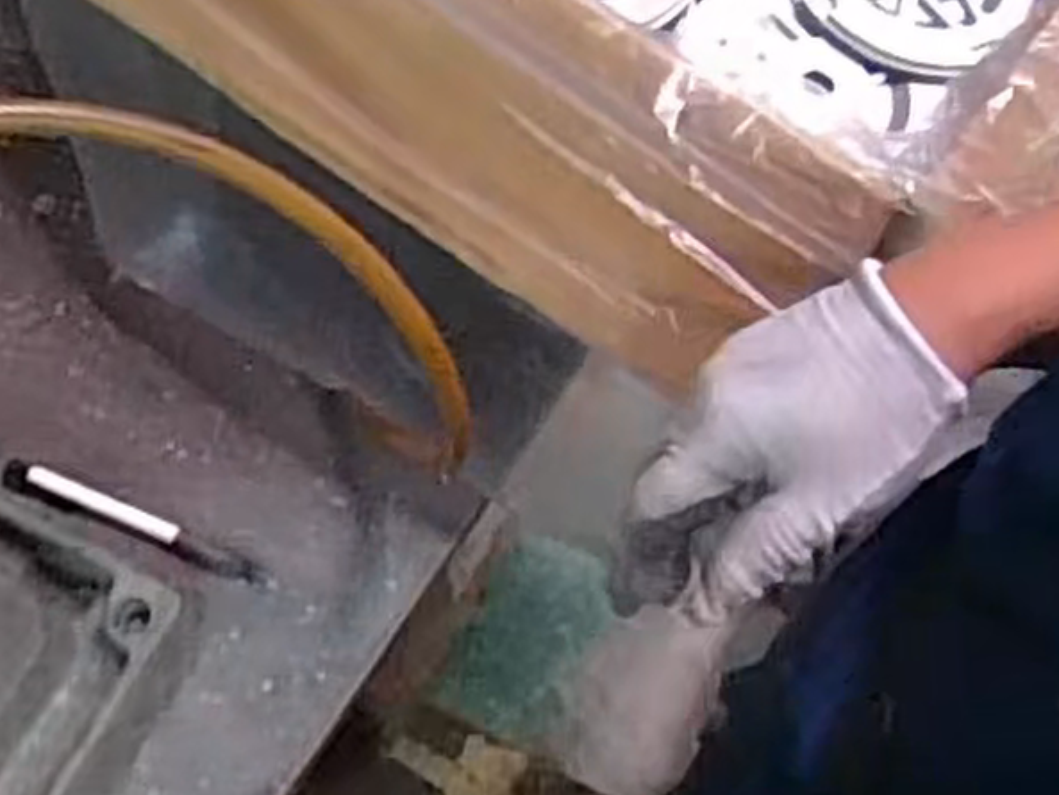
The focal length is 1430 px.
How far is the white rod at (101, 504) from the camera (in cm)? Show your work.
Edges: (23, 475), (181, 540)
Physical span ~ 8.3 cm
Span in the image = sqrt((181 - 23)**2 + (540 - 475)**2) = 171 px
Distance from the camera = focal length * physical span / span in the image = 1430 * 8.3 / 171 = 69.4 cm
